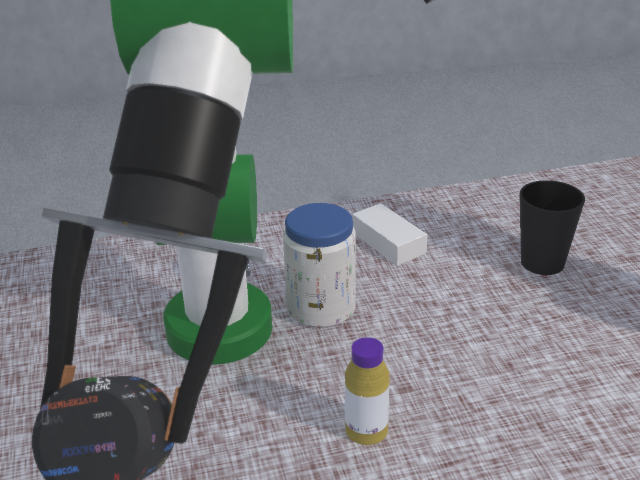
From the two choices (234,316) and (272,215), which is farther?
(272,215)

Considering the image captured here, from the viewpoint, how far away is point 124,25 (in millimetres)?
500

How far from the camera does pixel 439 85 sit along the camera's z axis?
3.38 metres

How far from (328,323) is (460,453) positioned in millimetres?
233

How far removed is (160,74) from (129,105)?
0.090ft

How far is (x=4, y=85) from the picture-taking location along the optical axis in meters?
3.27

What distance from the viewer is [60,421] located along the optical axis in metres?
0.46

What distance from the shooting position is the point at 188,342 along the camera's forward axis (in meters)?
0.94

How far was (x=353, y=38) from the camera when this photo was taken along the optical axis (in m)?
3.39

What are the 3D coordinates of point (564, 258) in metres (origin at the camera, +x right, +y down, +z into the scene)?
(0.307, 0.023, 1.079)

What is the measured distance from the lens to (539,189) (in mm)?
1090

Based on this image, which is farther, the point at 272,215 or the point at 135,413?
the point at 272,215

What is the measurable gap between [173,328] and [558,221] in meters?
0.47

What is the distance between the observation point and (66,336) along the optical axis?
50.2cm

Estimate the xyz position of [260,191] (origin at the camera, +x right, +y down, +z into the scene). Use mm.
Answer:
(-187, -152, 2700)

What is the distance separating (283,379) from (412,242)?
27.8cm

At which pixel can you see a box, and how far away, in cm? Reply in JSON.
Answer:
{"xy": [390, 234], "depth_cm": 111.8}

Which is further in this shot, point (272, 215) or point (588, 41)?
point (588, 41)
